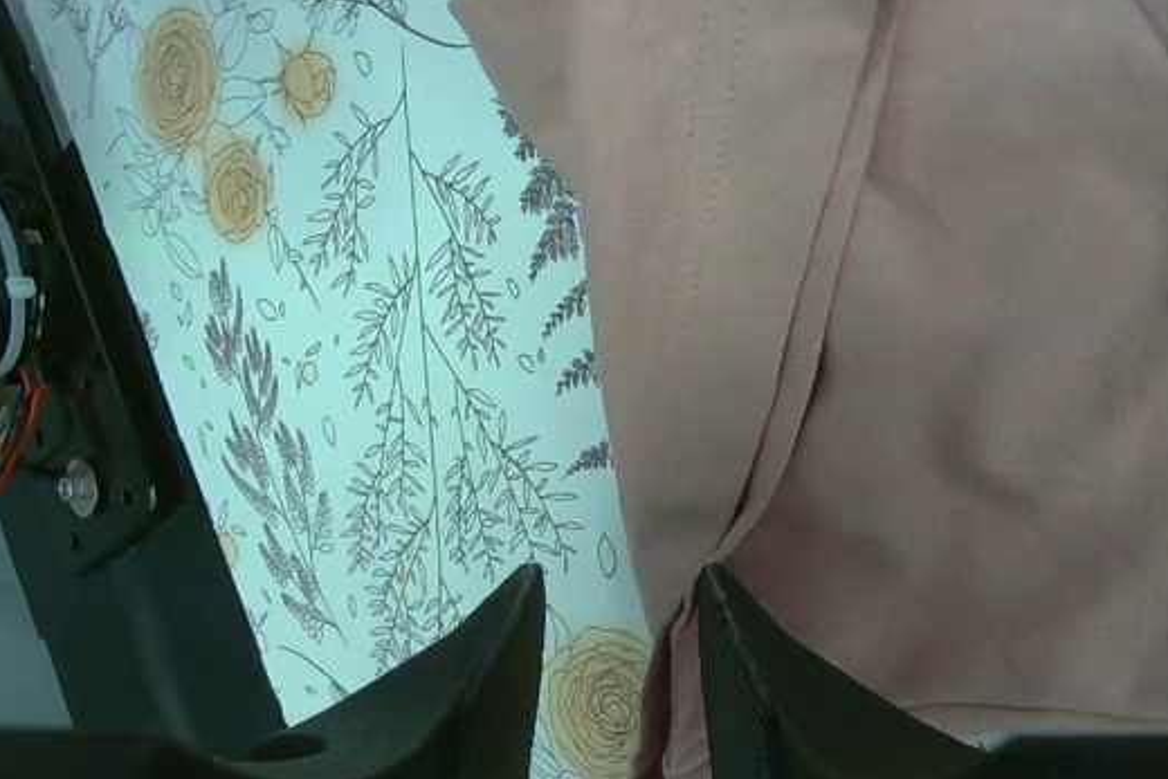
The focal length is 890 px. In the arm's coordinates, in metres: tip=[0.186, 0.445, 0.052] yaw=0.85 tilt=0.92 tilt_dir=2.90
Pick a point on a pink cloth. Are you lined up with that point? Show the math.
Pink cloth: at (964, 207)
Spot straight below the gripper: (666, 567)
Error right in the picture ≈ 0.049 m
Error up in the picture ≈ 0.063 m
Picture right, in the arm's axes = (cos(yaw), sin(yaw)) = (cos(0.85), sin(0.85)) = (0.660, 0.751)
Picture up, in the arm's axes = (-sin(yaw), cos(yaw)) = (-0.751, 0.660)
Move = error right · picture right + error up · picture up = 0.049 · (0.660, 0.751) + 0.063 · (-0.751, 0.660) = (-0.015, 0.078) m
Goal = tip + move = (0.186, 0.445) + (-0.015, 0.078) = (0.171, 0.523) m
Distance to move = √((-0.015)² + 0.078²) = 0.079 m
Lined up (within 0.02 m)? 0.079 ≥ 0.02, so no
